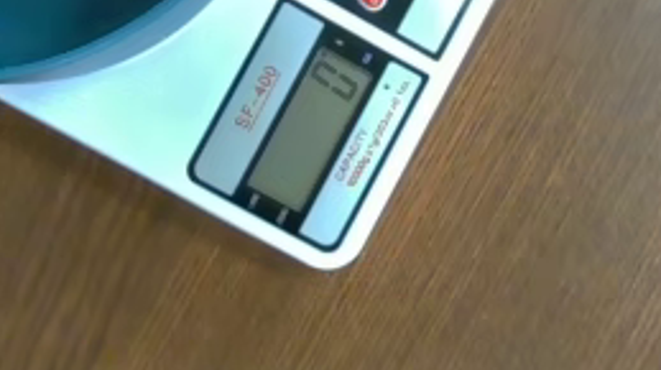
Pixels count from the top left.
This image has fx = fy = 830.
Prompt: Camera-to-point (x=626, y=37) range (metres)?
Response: 0.295 metres.

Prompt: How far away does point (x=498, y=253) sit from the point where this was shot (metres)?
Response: 0.286 metres.

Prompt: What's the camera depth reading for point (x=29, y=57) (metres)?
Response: 0.252 metres.

